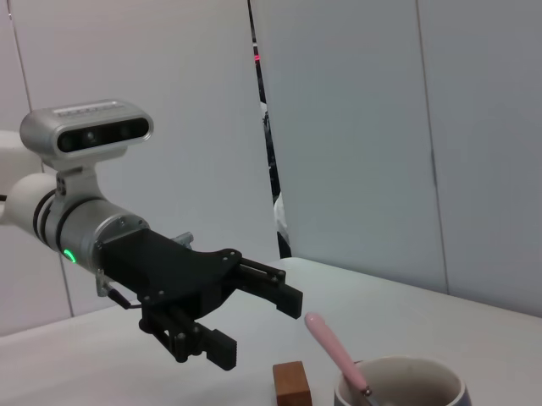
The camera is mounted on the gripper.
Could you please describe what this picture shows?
A robot arm with a black two-fingered gripper and a camera mounted on it reaches over a white table holding a small brown block and a pale cup with a pink-handled utensil in it, with light panels behind.
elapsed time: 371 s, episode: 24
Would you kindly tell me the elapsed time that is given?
The elapsed time is 371 s.
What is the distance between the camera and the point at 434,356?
54.1 centimeters
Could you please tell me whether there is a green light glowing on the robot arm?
Yes, there is.
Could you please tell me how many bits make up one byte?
Eight bits
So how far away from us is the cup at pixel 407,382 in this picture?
34.7 centimeters
